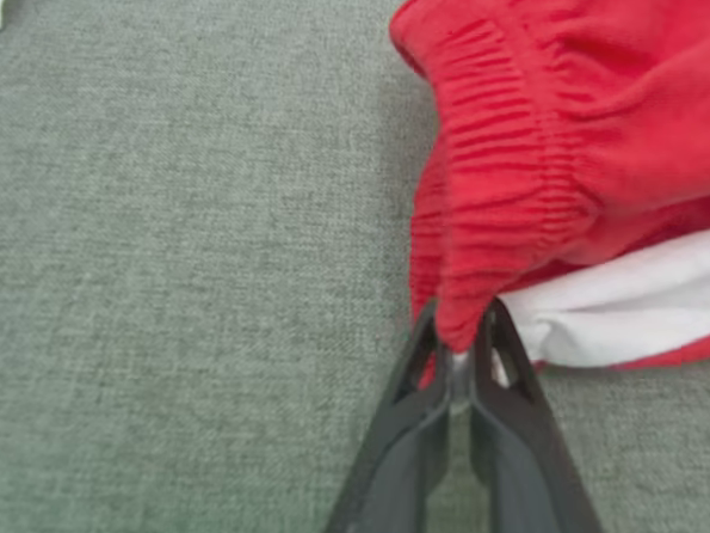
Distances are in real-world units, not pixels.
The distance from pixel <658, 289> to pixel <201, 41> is 5.4 inches.
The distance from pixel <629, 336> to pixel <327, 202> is 2.7 inches.
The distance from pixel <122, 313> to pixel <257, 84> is 2.9 inches.
